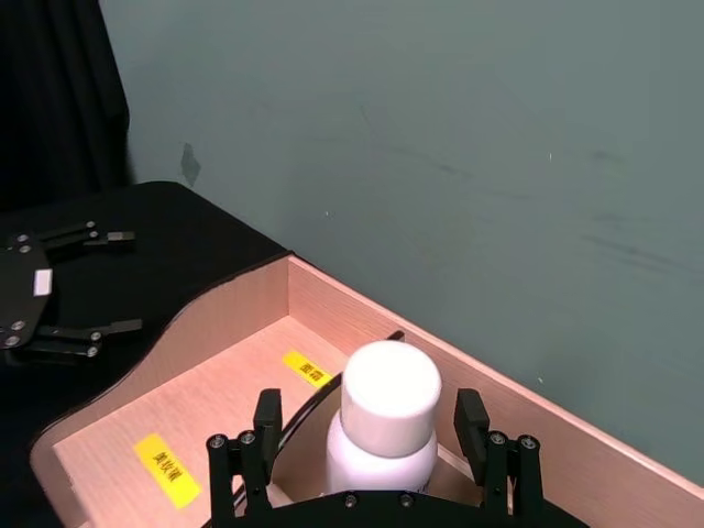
Query: What's the straight distance from point (91, 270) over to the bottle at (386, 414)?
Result: about 52 centimeters
Query: From the camera's point of view, is the bottle at (386, 414) or point (655, 142) farther away?
Result: point (655, 142)
Query: From where the camera is, is point (571, 498) the more distant one compared to point (380, 287)? Yes or no?
Result: no
